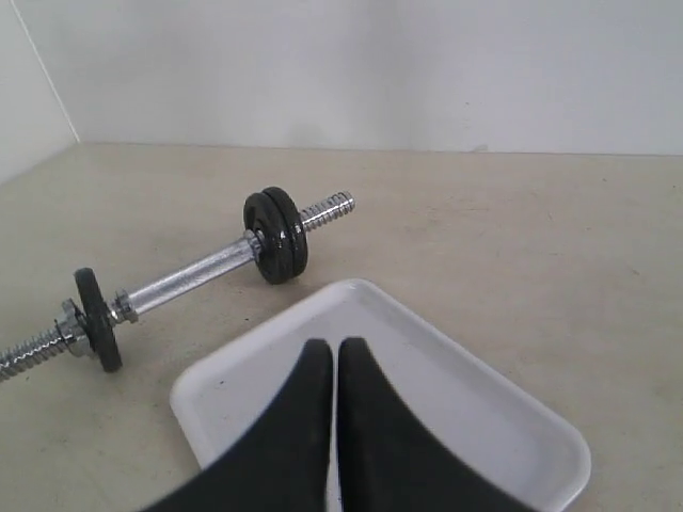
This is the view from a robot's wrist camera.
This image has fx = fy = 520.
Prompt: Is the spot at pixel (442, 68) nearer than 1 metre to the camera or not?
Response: yes

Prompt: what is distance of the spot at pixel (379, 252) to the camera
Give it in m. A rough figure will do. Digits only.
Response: 0.55

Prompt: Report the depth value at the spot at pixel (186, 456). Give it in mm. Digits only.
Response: 380

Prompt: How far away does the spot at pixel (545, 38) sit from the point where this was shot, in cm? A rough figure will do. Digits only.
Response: 58

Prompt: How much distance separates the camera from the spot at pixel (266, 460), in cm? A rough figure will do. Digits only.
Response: 7

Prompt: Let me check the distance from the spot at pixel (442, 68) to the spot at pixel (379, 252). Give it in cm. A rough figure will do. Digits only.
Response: 26

